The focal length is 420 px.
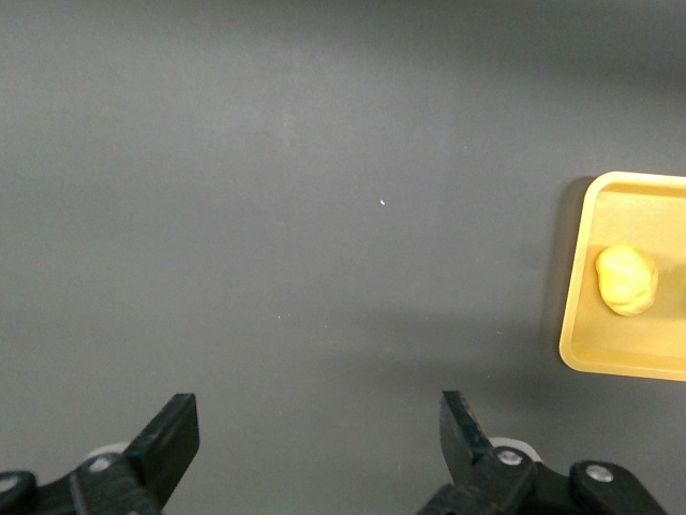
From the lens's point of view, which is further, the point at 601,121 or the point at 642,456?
the point at 642,456

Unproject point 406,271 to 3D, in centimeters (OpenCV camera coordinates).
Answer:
(8.3, 1.3, 57.0)

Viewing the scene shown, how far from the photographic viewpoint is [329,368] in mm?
597

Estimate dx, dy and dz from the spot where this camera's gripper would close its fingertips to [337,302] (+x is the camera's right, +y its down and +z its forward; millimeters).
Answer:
(-3, -7, 417)

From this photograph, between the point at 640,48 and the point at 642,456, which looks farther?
the point at 642,456

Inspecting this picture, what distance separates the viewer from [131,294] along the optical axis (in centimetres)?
59.4

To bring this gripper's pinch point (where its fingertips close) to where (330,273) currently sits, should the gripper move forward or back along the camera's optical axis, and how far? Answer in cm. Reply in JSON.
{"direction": "forward", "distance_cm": 41.2}

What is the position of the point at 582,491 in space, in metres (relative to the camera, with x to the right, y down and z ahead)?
(0.053, 0.052, 0.092)

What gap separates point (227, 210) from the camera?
0.569 m

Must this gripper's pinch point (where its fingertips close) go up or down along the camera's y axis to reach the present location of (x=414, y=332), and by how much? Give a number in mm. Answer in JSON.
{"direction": "down", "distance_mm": 36}

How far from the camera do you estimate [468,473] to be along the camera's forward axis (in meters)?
0.108

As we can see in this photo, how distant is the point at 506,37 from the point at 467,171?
0.563 feet

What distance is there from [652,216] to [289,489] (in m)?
0.643

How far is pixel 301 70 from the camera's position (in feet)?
1.762

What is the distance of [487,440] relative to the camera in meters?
0.118

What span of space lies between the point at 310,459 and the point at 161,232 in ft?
1.304

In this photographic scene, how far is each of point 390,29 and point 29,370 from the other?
0.709 meters

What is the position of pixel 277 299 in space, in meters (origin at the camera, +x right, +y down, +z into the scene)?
(-0.097, 0.053, 0.585)

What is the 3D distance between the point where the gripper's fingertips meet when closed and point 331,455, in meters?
0.508

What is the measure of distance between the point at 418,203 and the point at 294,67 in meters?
0.240

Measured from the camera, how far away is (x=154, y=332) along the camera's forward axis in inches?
23.66

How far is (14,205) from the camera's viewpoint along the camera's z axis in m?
0.581

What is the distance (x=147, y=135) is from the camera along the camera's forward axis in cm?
55.8

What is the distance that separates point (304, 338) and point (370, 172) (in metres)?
0.249

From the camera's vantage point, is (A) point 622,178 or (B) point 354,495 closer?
(A) point 622,178
